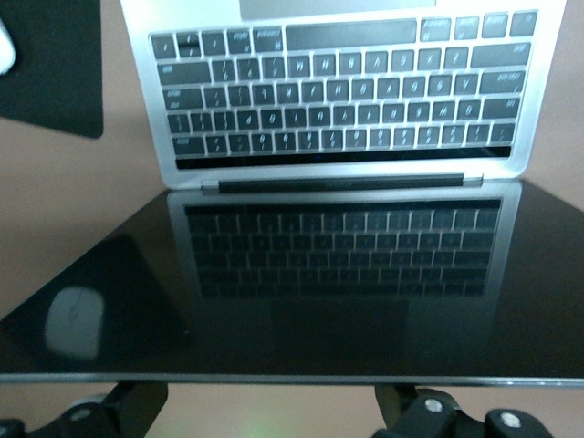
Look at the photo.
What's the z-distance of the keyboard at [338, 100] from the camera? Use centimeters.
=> Somewhere near 26.9 centimeters.
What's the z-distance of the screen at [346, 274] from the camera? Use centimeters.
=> Somewhere near 17.3 centimeters.
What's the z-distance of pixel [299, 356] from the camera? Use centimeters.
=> Somewhere near 12.5 centimeters.
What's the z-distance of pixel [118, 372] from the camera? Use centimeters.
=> Somewhere near 12.2 centimeters.
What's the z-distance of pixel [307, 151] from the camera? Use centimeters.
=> Somewhere near 28.7 centimeters.
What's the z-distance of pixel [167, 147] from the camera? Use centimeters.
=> Somewhere near 29.3 centimeters.
